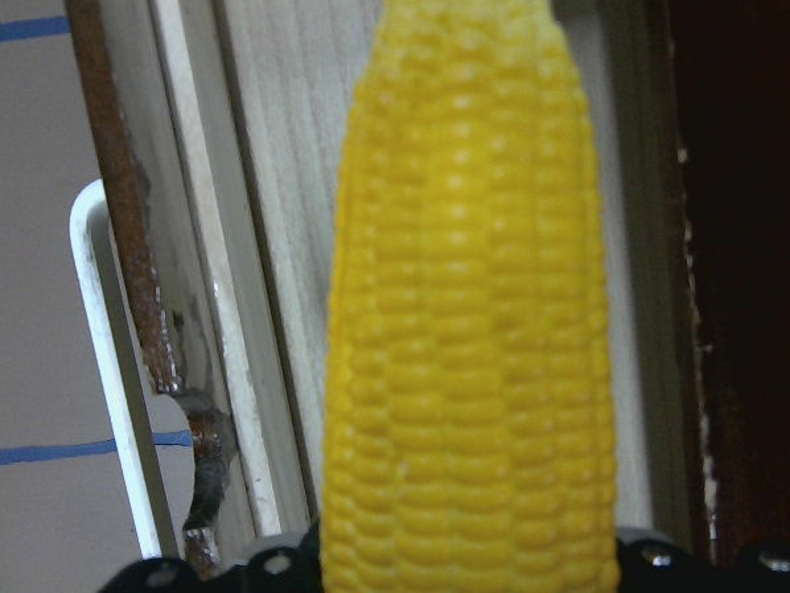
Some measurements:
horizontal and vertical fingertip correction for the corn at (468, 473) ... 0 millimetres right, then 31 millimetres up
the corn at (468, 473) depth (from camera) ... 104 millimetres
